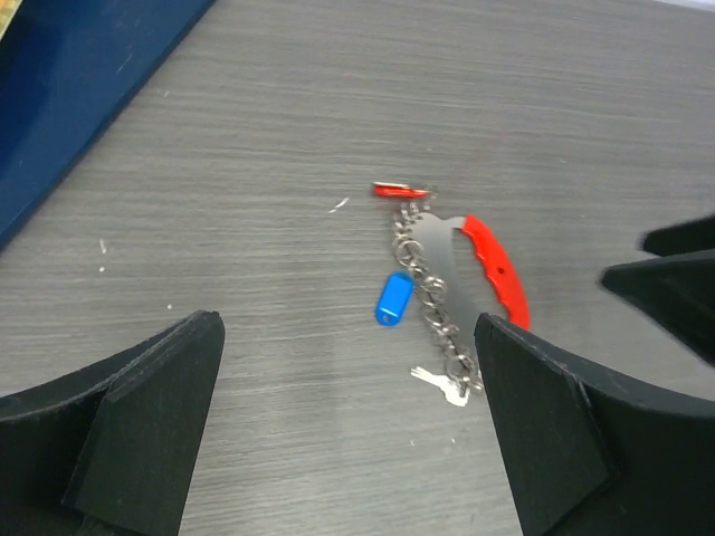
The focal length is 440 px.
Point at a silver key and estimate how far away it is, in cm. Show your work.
Pixel: (441, 383)
Endpoints: (411, 370), (467, 399)
Span in the image = sqrt((467 - 411)^2 + (399 - 370)^2) = 63 px
Real span ≈ 5.3 cm
Distance = focal length * real span / span in the image = 440 * 5.3 / 63 = 37.0 cm
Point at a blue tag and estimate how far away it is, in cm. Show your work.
Pixel: (392, 297)
Endpoints: (384, 325), (404, 273)
Span in the image = sqrt((404 - 384)^2 + (325 - 273)^2) = 56 px
Real span ≈ 4.8 cm
Distance = focal length * real span / span in the image = 440 * 4.8 / 56 = 37.7 cm
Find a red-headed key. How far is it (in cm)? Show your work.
Pixel: (397, 190)
Endpoints: (372, 189), (430, 194)
Span in the image = sqrt((430 - 372)^2 + (194 - 189)^2) = 58 px
Real span ≈ 5.4 cm
Distance = focal length * real span / span in the image = 440 * 5.4 / 58 = 41.0 cm
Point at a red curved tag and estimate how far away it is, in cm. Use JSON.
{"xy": [497, 274], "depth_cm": 39.4}
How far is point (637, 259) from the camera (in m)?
0.447
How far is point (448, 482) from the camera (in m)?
0.333
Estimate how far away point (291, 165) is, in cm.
38.0
